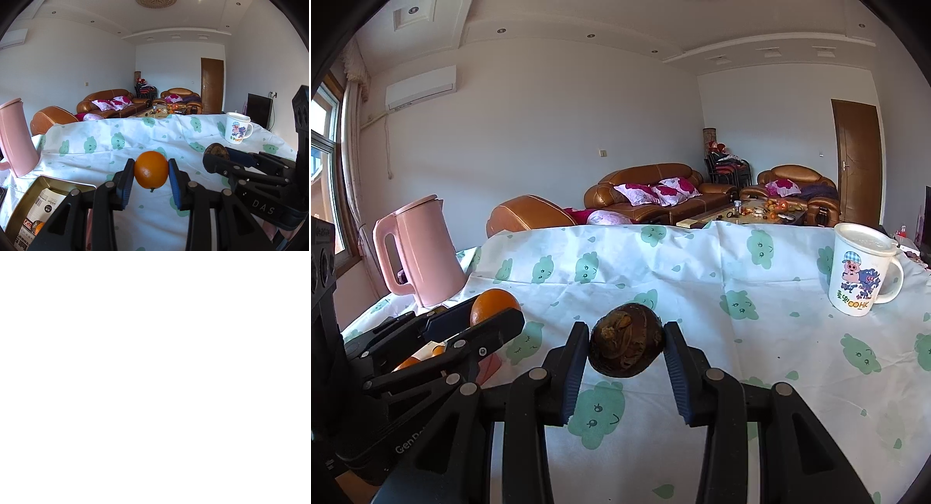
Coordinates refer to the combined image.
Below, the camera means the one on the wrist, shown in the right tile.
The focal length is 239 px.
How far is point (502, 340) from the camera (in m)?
0.118
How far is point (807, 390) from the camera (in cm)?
13.5
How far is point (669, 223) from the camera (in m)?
2.341
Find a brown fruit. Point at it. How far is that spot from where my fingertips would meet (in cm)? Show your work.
Where the fingertips would meet: pixel (625, 332), depth ≈ 12.9 cm
Brown fruit: pixel (626, 340), depth ≈ 10.6 cm
Forward = object depth - fingertip depth = 10.6 - 12.9 = -2.3 cm
Right of the fingertips ≈ 0.0 cm
Down from the fingertips ≈ -0.3 cm
Total distance = √(forward² + right² + down²) = √((-2.3)² + 0.0² + (-0.3)²) = 2.3 cm
